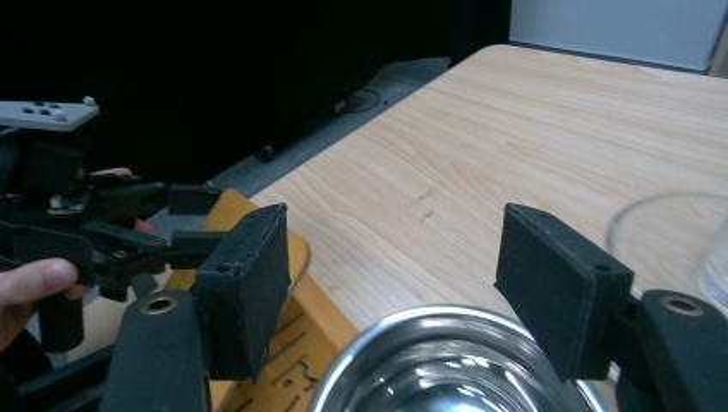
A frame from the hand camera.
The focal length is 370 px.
Q1. i need the depth for the steel bowl at <445, 368>
Answer in cm.
A1. 20.4

Q2. In three-dimensional space, how far apart are the steel bowl at <445, 368> and the point at <299, 253>? Answer in cm.
A2. 10.2

Q3. camera to the point at <697, 237> distance pls
Answer in cm.
A3. 18.1

Q4. distance from camera to the point at <296, 381>? Answer in cm.
A4. 23.3

Q5. Is the point at <412, 261> set back farther from the camera than the point at <299, 253>?
A5. Yes.

Q6. In terms of depth, which comes first from the camera: the point at <622, 299> or the point at <455, 330>?
A6. point at <622, 299>

